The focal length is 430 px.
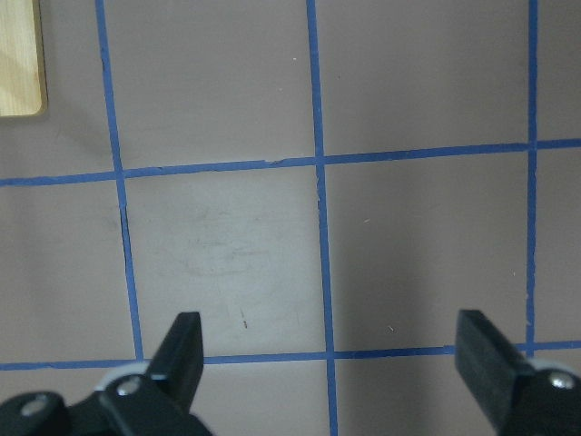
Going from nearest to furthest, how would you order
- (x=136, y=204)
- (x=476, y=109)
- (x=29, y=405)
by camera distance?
(x=29, y=405) < (x=476, y=109) < (x=136, y=204)

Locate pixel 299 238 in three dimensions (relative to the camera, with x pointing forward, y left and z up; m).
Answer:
(0.501, -0.001, -0.026)

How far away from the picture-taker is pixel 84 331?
0.529 metres

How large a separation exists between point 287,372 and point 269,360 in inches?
1.08

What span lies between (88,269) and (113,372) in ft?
0.444

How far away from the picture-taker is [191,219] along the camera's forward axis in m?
0.504

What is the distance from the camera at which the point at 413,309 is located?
1.661ft

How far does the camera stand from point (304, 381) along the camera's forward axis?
1.723 ft

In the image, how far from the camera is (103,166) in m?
0.500

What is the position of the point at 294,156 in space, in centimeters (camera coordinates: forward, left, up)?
(48.8, 0.4, 6.9)

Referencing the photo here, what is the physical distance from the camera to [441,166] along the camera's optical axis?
482mm

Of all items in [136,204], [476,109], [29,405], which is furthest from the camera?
[136,204]

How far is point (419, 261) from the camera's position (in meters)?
0.498

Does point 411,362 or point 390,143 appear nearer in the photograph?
point 390,143

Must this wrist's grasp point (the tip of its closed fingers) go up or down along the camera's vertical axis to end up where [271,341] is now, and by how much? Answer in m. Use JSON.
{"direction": "down", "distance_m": 0.115}

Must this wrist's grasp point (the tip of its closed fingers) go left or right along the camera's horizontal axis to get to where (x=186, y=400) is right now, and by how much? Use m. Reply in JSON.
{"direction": "left", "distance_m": 0.045}

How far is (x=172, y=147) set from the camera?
0.493 meters

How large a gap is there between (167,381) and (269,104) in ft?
1.340

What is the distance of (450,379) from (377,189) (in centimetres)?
25.0

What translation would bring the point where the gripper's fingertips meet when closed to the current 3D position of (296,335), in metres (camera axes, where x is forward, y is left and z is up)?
(0.358, 0.013, -0.106)

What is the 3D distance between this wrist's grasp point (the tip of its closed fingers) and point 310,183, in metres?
0.341

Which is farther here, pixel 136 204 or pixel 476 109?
pixel 136 204

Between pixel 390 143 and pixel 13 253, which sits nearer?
pixel 390 143

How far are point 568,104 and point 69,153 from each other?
57.1cm

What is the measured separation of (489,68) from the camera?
465mm

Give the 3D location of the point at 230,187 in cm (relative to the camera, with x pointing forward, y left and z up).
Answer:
(49.6, 7.9, 3.4)

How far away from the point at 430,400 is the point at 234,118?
0.413 metres
